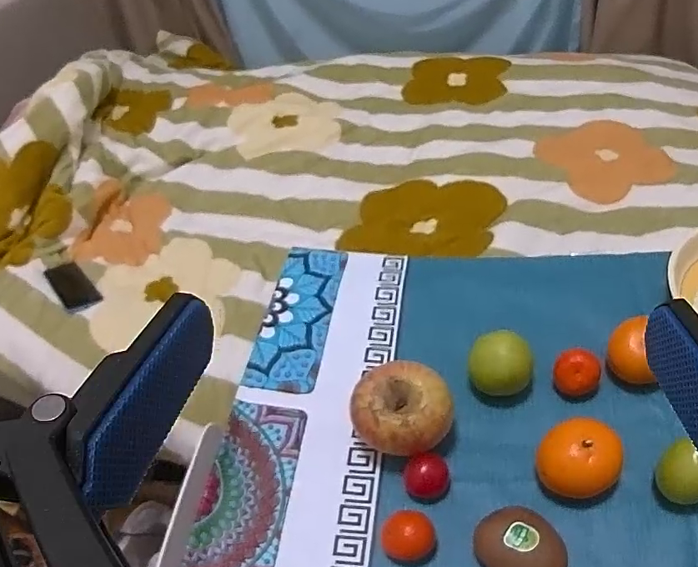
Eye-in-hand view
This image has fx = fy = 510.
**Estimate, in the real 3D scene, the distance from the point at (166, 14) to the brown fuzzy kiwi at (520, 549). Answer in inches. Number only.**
71.6

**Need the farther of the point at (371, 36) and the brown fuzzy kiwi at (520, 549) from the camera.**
point at (371, 36)

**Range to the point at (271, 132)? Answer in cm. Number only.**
110.5

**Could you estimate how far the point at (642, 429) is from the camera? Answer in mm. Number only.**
347

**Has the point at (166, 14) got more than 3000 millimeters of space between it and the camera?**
No

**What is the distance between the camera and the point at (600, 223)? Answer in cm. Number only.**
79.6

